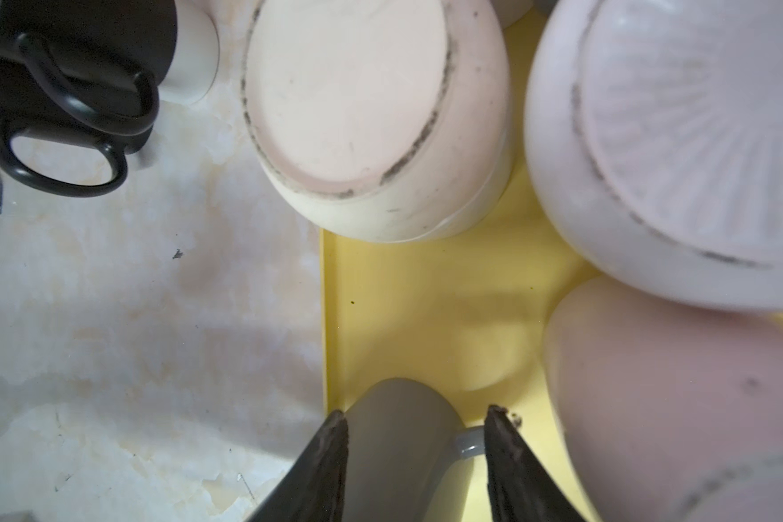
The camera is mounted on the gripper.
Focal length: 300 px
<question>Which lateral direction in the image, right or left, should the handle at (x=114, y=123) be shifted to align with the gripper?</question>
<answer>right</answer>
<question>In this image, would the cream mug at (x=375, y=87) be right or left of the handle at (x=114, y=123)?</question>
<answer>right</answer>
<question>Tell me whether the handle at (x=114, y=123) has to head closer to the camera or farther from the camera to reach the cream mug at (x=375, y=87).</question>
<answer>closer</answer>
